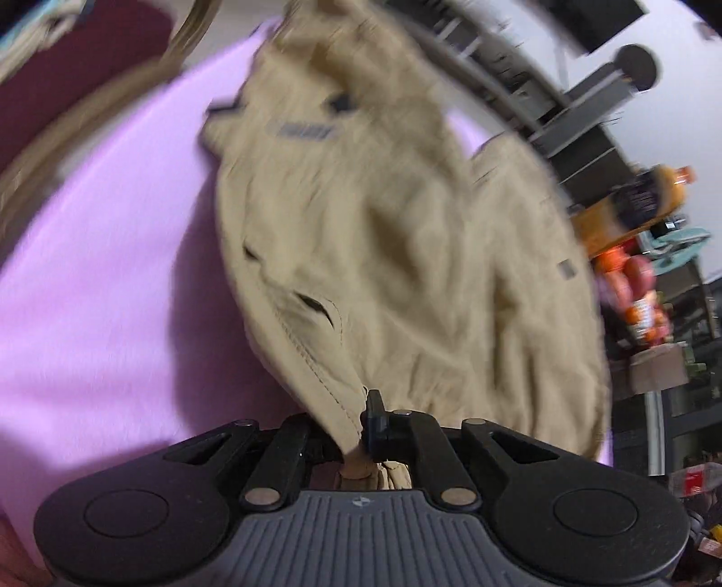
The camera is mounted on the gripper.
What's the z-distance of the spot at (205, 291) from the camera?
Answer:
0.159 metres
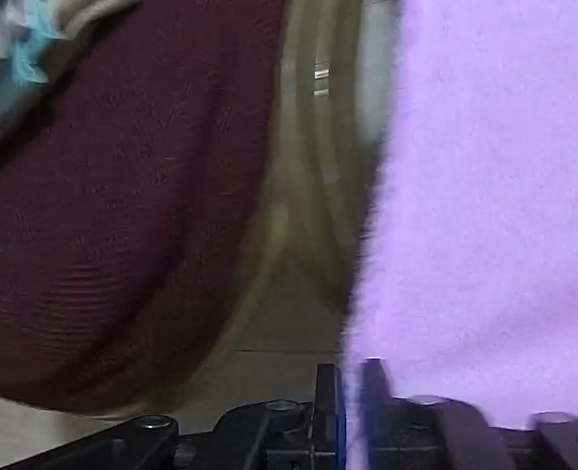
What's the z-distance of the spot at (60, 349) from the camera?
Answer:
0.206 metres
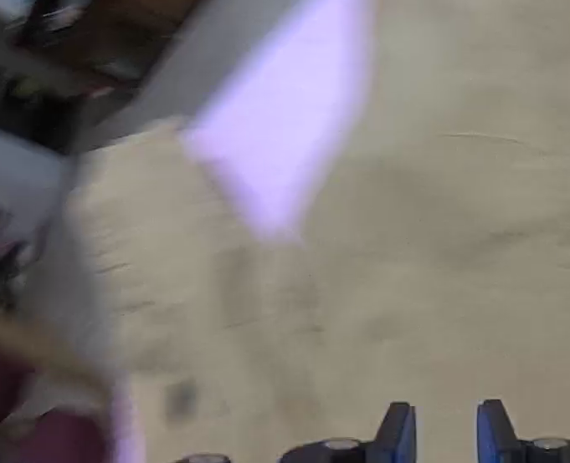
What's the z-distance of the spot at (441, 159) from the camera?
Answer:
0.284 metres
